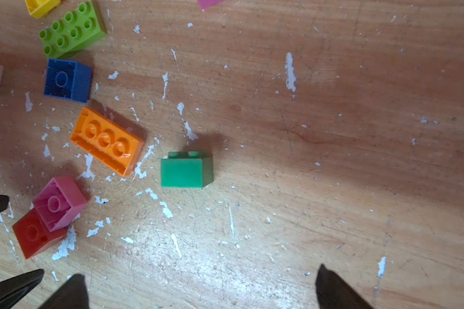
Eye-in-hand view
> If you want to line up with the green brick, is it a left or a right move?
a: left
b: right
a
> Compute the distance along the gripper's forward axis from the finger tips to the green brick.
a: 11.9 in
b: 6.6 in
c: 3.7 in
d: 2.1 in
c
